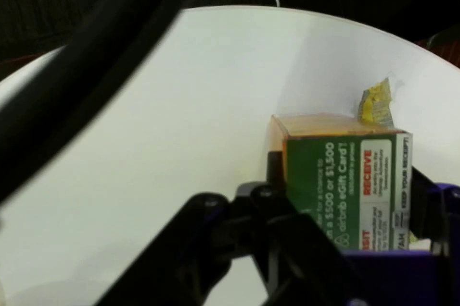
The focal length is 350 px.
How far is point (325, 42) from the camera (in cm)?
25.9
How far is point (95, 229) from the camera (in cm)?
26.3
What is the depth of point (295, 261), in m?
0.086
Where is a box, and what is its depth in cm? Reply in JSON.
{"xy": [347, 165], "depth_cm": 13.5}
